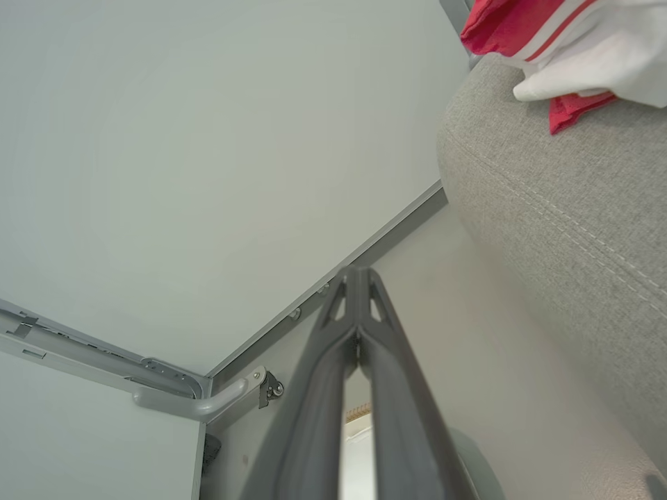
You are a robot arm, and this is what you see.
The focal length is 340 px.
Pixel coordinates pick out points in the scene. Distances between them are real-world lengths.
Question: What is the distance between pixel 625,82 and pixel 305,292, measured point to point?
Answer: 28.0 inches.

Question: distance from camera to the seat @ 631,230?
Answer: 6.4 inches.

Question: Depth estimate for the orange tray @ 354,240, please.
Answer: I can't answer that: there isn't an orange tray in the photo.

